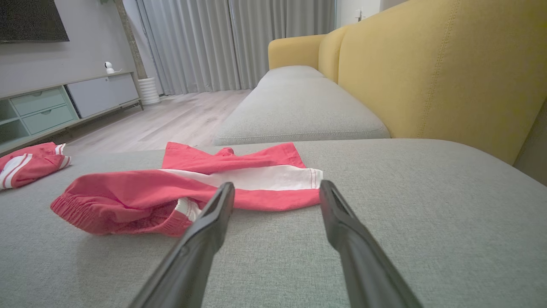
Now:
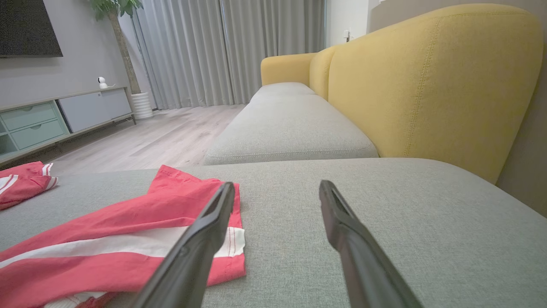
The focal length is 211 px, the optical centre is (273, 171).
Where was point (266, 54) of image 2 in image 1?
[273, 37]
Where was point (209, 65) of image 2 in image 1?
[215, 49]
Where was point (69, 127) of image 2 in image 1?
[78, 112]
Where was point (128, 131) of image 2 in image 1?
[136, 117]
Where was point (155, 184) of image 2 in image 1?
[167, 161]
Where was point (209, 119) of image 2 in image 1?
[215, 104]
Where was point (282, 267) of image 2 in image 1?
[296, 238]
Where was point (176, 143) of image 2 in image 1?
[184, 128]
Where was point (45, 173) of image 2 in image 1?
[58, 153]
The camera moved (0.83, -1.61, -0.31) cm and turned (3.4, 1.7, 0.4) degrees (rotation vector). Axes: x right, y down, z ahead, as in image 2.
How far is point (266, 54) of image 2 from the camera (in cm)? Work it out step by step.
Same point in image 1: (273, 37)
Lens distortion: small
Without the rotation = (273, 37) rotated by (-3.4, -1.7, -0.4) degrees = (266, 54)
Shift in x = 266 - 266 = 0 px, too small to triangulate
Depth by eye: about 338.4 cm
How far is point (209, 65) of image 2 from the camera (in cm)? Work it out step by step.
Same point in image 1: (215, 49)
Lens distortion: small
Without the rotation = (215, 49) rotated by (-3.4, -1.7, -0.4) degrees = (209, 65)
Shift in x = 209 - 209 = 0 px, too small to triangulate
Depth by eye: about 349.0 cm
